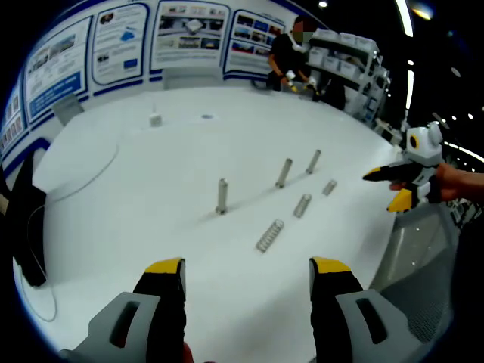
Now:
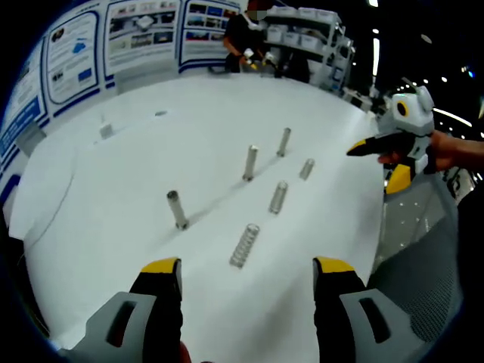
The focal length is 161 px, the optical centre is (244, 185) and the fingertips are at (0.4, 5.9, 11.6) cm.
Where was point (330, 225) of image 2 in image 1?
[340, 237]
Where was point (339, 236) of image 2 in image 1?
[346, 247]
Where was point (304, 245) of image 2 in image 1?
[316, 249]
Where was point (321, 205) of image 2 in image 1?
[336, 219]
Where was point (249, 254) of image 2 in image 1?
[271, 244]
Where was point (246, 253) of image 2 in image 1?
[270, 242]
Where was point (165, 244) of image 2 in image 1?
[203, 223]
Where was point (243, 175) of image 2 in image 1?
[276, 182]
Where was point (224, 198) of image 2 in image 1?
[257, 198]
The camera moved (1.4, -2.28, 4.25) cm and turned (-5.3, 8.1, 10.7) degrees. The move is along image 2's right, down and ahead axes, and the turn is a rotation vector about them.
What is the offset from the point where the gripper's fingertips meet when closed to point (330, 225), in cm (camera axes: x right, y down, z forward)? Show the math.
Match in image 1: (340, 237)
Lens distortion: noticeable, but triangulation still works here
With the camera's turn undone = (340, 237) rotated by (5.3, -8.1, -10.7) degrees = (316, 203)
Shift in y = 203 - 225 = -22 px
Pixels from centre = 203 - 185 = 18 px
Depth = (focal length * move down - pixels from centre * move ahead) / shift = (161 * (-2.28) - 18 * 4.25) / (-22) = (-367.08 - 76.5) / (-22) = -443.58 / (-22) = 20.2 cm
Right of the camera: about 12.2 cm
Down from the camera: about 5.8 cm
Offset = (right, down, depth) - fingertips = (12.2, 5.8, 20.2) - (0.4, 5.9, 11.6) = (11.8, -0.1, 8.6) cm
Between the fingers? no
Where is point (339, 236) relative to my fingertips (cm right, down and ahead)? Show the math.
Match in image 1: (346, 247)
Lens distortion: noticeable, but triangulation still works here
With the camera's turn undone = (346, 247) rotated by (5.3, -8.1, -10.7) degrees = (322, 211)
Shift in y = 211 - 236 = -25 px
Pixels from centre = 211 - 185 = 26 px
Depth = (focal length * move down - pixels from centre * move ahead) / shift = (161 * (-2.28) - 26 * 4.25) / (-25) = (-367.08 - 110.5) / (-25) = -477.58 / (-25) = 19.1 cm
Right of the camera: about 13.4 cm
Down from the camera: about 7.2 cm
Offset = (right, down, depth) - fingertips = (13.4, 7.2, 19.1) - (0.4, 5.9, 11.6) = (13.0, 1.3, 7.5) cm
Between the fingers? no
